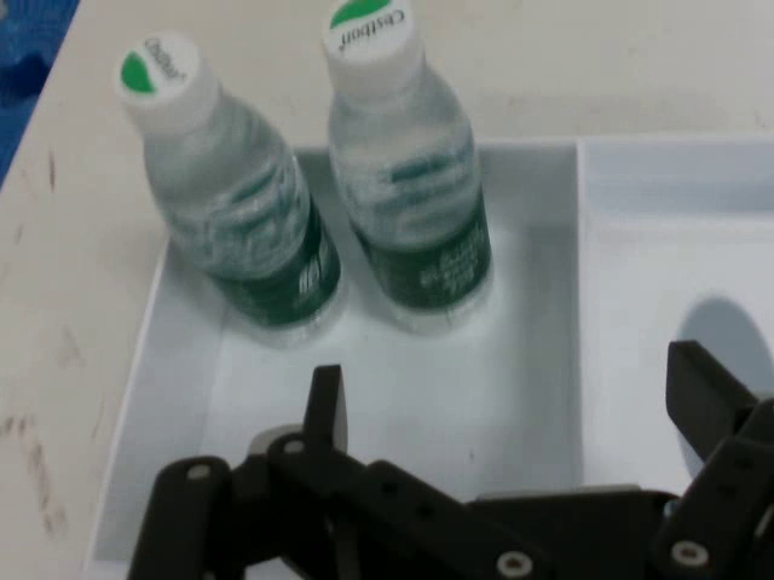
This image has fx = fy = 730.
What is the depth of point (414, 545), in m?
0.100
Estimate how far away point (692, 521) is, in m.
0.098
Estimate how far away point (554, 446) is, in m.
0.360
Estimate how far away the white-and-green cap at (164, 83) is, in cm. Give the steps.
Real span ≈ 3.5 cm
Edges: (139, 42), (191, 127)
Span in pixels = √((191 - 139)² + (127 - 42)²) = 100 px
Depth = focal length × real span / span in pixels = 730 × 3.5 / 100 = 25.6 cm
